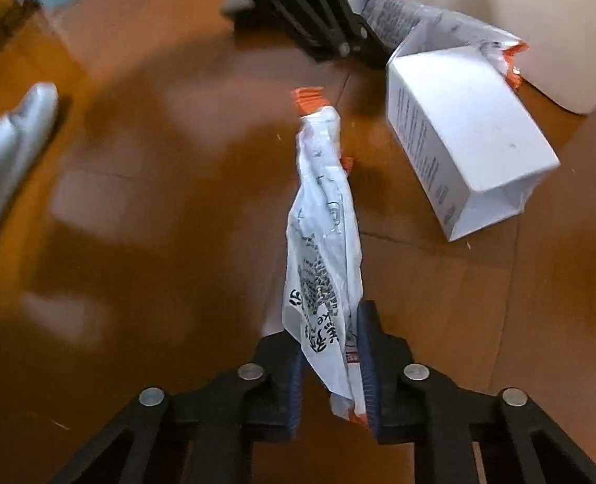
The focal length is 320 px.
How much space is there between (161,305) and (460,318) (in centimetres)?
17.4

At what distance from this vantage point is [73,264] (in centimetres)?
21.4

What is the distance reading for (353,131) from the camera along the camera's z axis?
0.197 meters

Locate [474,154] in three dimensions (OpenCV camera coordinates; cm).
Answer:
(7.3, -3.6, 11.7)

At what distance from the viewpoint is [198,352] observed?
0.173 metres

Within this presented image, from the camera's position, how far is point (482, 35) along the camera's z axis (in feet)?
0.513

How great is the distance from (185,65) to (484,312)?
309 millimetres

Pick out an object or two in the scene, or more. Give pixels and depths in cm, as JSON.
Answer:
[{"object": "white box", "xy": [465, 133], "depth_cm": 12.1}]

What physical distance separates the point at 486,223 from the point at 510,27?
151mm

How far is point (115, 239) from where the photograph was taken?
8.31 inches

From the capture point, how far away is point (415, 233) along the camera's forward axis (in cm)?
16.9

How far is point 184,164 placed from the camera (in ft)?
0.712

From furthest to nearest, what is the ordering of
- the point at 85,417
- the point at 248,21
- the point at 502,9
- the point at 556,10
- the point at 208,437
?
1. the point at 248,21
2. the point at 85,417
3. the point at 502,9
4. the point at 556,10
5. the point at 208,437

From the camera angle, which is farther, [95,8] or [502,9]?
[95,8]

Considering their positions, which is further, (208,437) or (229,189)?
(229,189)

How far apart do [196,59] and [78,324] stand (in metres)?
0.247

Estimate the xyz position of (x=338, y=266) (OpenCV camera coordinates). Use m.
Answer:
(0.014, 0.008, 0.110)

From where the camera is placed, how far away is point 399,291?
0.532 feet
